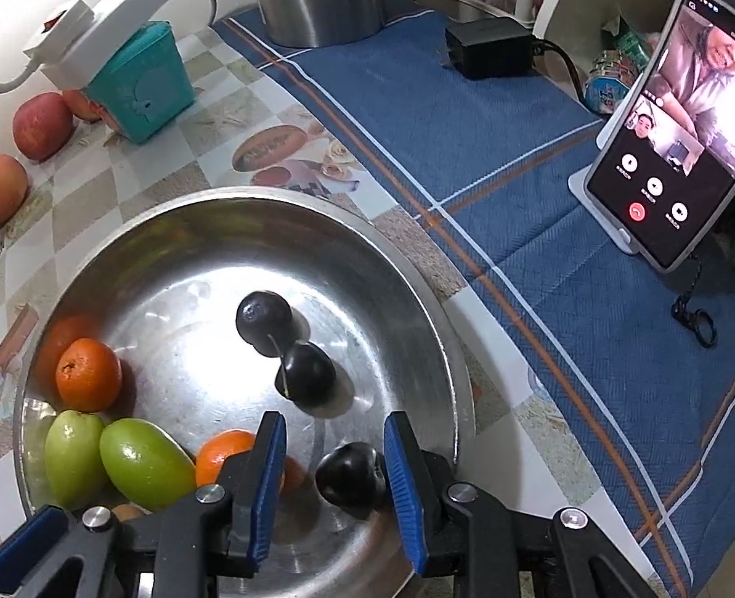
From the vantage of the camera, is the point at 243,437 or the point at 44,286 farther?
the point at 44,286

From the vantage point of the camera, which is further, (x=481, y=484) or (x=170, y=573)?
(x=481, y=484)

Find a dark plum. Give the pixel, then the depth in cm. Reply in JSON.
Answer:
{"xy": [351, 480], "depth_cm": 13.4}

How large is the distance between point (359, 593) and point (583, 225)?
23.1 cm

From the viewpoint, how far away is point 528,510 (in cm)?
14.2

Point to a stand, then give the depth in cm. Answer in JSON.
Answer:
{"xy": [607, 214], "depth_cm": 19.8}

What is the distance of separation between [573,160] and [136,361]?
31.0 centimetres

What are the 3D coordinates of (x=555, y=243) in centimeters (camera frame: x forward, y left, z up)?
(20.0, -11.0, 3.4)

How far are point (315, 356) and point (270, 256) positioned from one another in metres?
0.065

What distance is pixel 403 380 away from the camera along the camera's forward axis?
0.534 ft

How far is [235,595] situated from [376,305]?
0.511ft

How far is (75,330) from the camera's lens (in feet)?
0.559

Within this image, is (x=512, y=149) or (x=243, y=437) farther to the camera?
(x=512, y=149)

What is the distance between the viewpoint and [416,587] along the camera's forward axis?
106 millimetres

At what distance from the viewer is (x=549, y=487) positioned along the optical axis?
0.478 ft

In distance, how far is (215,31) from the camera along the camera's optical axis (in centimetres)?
34.4

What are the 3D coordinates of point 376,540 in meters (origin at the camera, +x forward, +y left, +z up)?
(0.138, -0.006, -0.103)

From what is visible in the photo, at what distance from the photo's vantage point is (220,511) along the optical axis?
0.067m

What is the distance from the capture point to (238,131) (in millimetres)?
250

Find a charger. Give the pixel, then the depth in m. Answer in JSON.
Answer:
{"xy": [488, 46], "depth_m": 0.242}

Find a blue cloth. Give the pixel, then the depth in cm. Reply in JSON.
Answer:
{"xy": [548, 246], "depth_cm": 19.9}

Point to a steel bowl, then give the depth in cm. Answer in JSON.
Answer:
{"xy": [395, 285], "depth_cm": 16.0}
